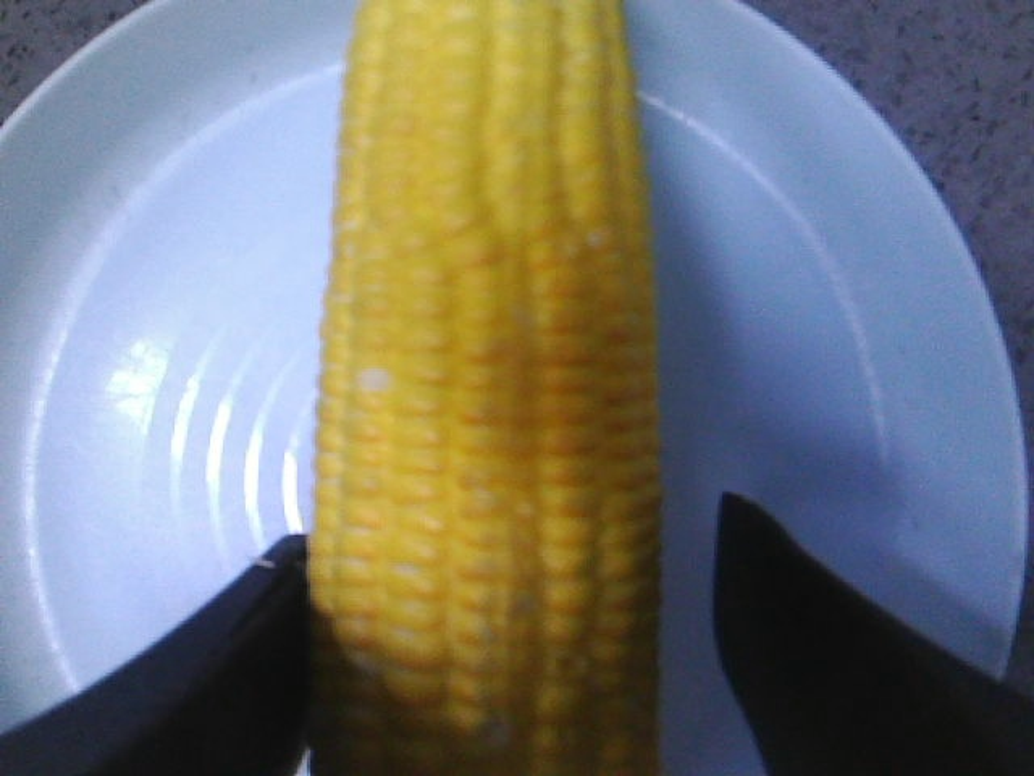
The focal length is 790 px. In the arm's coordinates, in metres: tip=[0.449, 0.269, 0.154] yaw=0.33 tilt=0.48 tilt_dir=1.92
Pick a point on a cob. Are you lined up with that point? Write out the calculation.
Cob: at (485, 403)
Spot straight below the gripper: (532, 587)
Gap right in the picture: about -0.004 m
Gap up in the picture: about 0.025 m
Picture right, in the arm's axes = (cos(yaw), sin(yaw)) = (cos(0.33), sin(0.33)) = (0.946, 0.324)
Picture up, in the arm's axes = (-sin(yaw), cos(yaw)) = (-0.324, 0.946)
Move = gap right * picture right + gap up * picture up = -0.004 * (0.946, 0.324) + 0.025 * (-0.324, 0.946) = (-0.012, 0.022) m
New position = tip + move = (0.449, 0.269) + (-0.012, 0.022) = (0.437, 0.291) m
Distance to move = sqrt((-0.012)^2 + 0.022^2) = 0.025 m
Lined up (within 0.02 m)? 0.025 >= 0.02, so no
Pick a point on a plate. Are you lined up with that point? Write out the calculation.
Plate: at (144, 325)
Spot straight below the gripper: (532, 587)
Gap right in the picture: about -0.068 m
Gap up in the picture: about 0.043 m
Picture right, in the arm's axes = (cos(yaw), sin(yaw)) = (cos(0.33), sin(0.33)) = (0.946, 0.324)
Picture up, in the arm's axes = (-sin(yaw), cos(yaw)) = (-0.324, 0.946)
Move = gap right * picture right + gap up * picture up = -0.068 * (0.946, 0.324) + 0.043 * (-0.324, 0.946) = (-0.078, 0.019) m
New position = tip + move = (0.449, 0.269) + (-0.078, 0.019) = (0.371, 0.288) m
Distance to move = sqrt((-0.078)^2 + 0.019^2) = 0.080 m
Lined up (within 0.02 m)? 0.080 >= 0.02, so no
